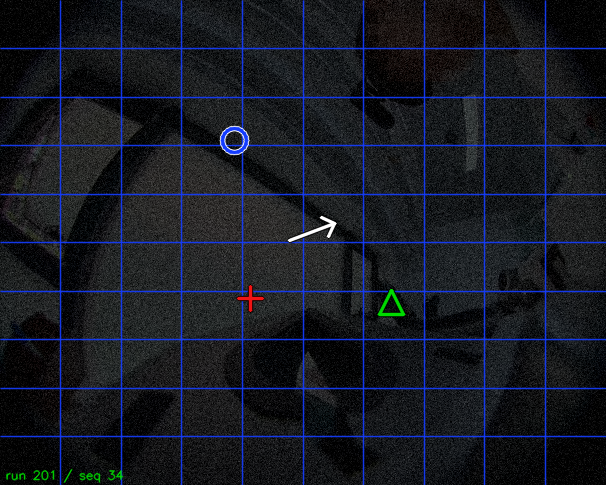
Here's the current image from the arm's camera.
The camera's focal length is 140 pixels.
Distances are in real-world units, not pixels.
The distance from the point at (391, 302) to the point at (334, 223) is 1.263 m.
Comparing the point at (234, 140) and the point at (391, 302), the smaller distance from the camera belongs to the point at (391, 302).
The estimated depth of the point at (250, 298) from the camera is 0.692 m.
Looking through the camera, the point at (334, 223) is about 1.352 m away.
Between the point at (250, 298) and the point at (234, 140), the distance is 0.871 m.
